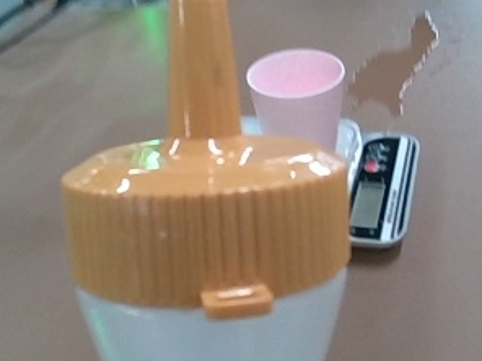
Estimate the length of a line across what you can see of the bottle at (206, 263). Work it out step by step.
True size ≈ 4.9 cm
Edge pixels: (71, 267), (346, 259)
Size in pixels = √((346 - 71)² + (267 - 259)²) = 275 px
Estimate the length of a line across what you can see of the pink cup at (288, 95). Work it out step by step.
True size ≈ 7.1 cm
Edge pixels: (249, 89), (340, 103)
Size in pixels = √((340 - 249)² + (103 - 89)²) = 92 px
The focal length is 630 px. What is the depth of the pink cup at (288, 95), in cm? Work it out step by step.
Depth = focal length × true size / size in pixels = 630 × 7.1 / 92 = 48.6 cm
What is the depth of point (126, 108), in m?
0.736
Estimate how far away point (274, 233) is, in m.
0.102
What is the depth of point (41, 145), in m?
0.695
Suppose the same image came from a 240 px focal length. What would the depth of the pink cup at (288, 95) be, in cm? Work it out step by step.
Depth = focal length × true size / size in pixels = 240 × 7.1 / 92 = 18.5 cm
